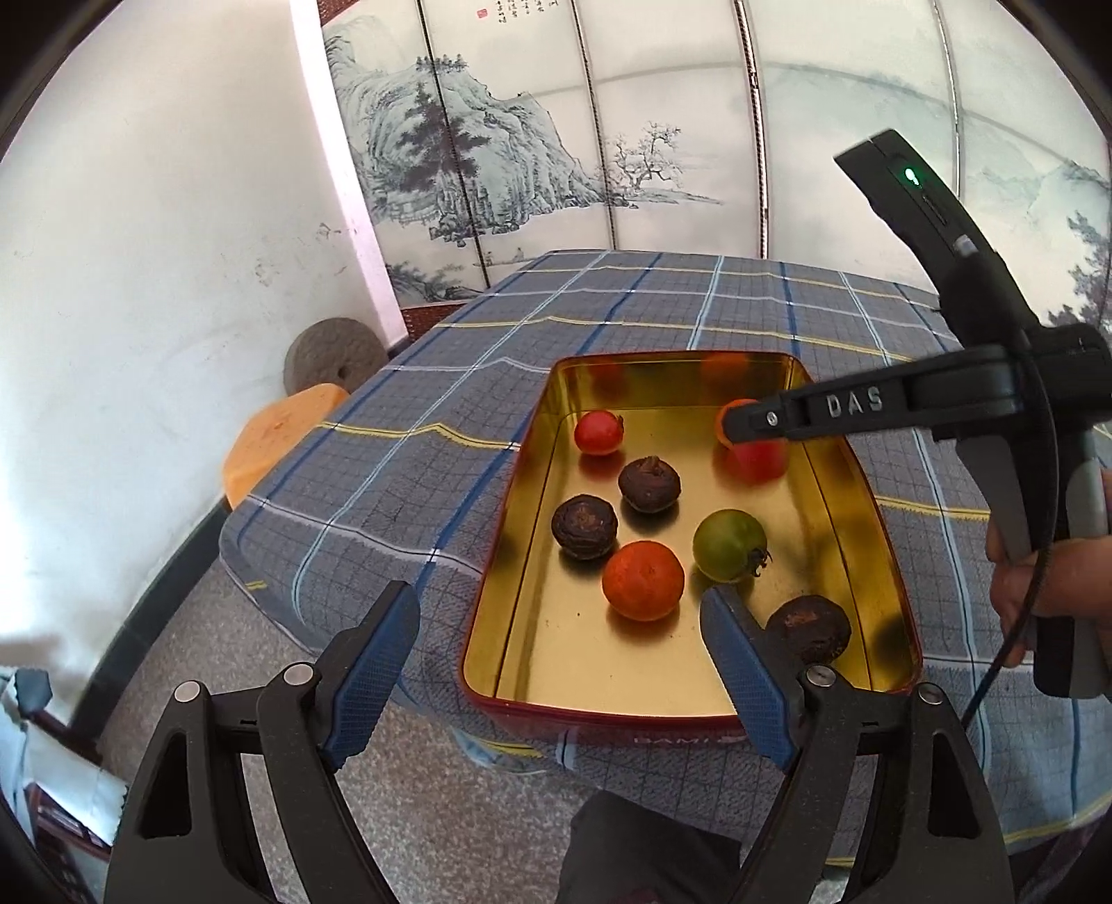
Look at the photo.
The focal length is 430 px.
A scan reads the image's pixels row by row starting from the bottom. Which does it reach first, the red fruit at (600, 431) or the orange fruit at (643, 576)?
the orange fruit
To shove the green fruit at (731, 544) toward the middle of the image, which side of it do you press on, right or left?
right
